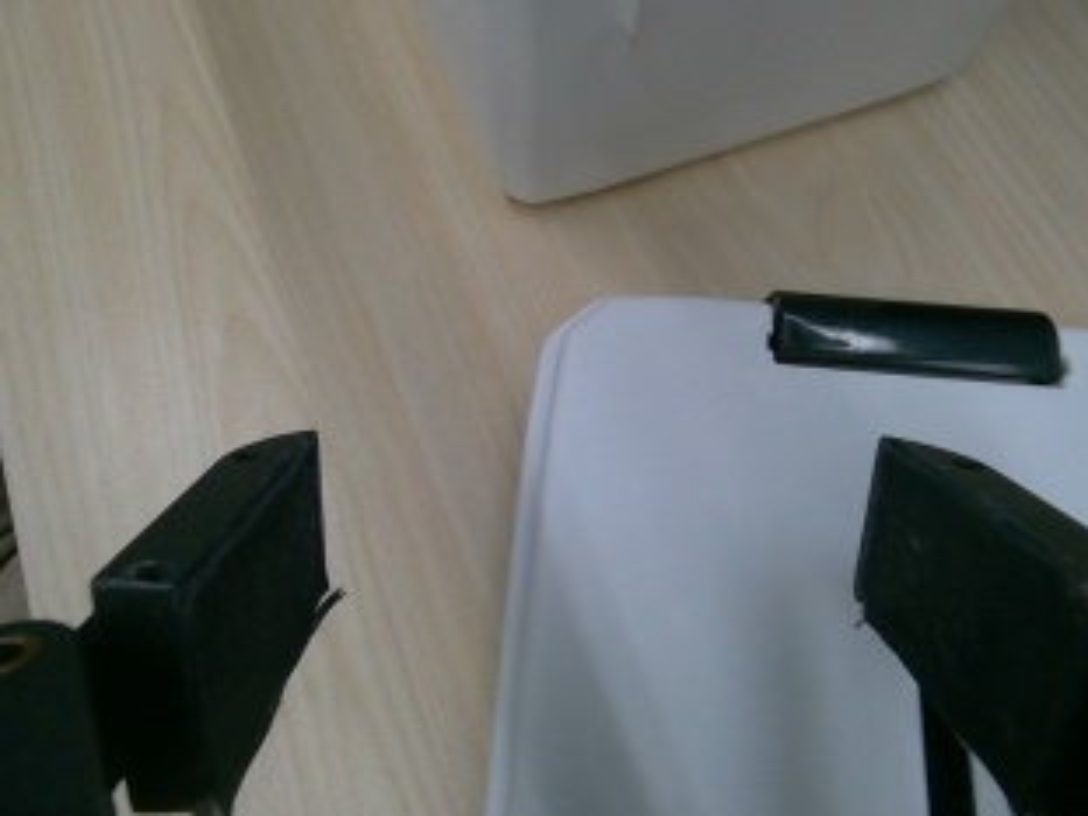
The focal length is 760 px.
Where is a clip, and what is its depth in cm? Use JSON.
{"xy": [911, 334], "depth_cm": 18.2}
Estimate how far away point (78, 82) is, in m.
0.25
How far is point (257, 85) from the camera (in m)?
0.25
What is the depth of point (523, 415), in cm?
20.9
